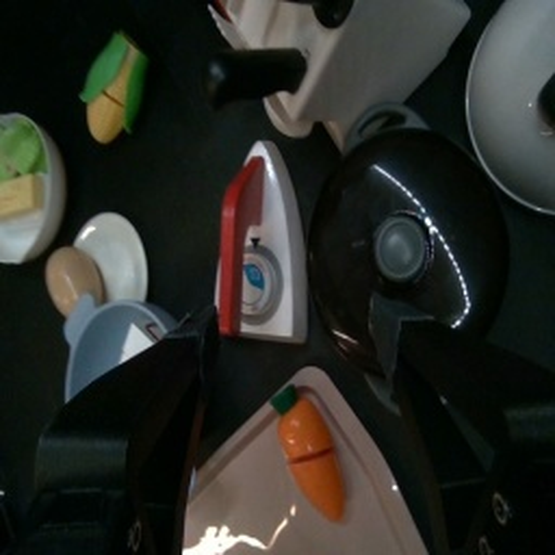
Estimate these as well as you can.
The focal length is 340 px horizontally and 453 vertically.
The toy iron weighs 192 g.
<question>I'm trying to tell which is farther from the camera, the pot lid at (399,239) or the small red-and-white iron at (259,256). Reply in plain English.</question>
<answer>Comparing the pot lid at (399,239) with the small red-and-white iron at (259,256), the object at greater depth is the small red-and-white iron.</answer>
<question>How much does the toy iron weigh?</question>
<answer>192 g</answer>
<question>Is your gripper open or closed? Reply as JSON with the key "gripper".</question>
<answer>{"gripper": "open"}</answer>
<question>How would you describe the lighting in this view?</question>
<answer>The scene is rather dim, with bright reflections on some of the shiny surfaces.</answer>
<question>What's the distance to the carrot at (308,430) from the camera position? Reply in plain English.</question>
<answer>Looking through the camera, the carrot at (308,430) is about 9.5 inches away.</answer>
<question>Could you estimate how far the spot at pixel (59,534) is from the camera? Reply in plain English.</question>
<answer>The range from the camera to the spot at pixel (59,534) is 2.6 inches.</answer>
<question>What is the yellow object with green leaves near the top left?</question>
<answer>A toy ear of corn</answer>
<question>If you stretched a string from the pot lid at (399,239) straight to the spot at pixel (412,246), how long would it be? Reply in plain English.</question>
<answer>As the crow flies, the pot lid at (399,239) to the spot at pixel (412,246) is 0.3 inches.</answer>
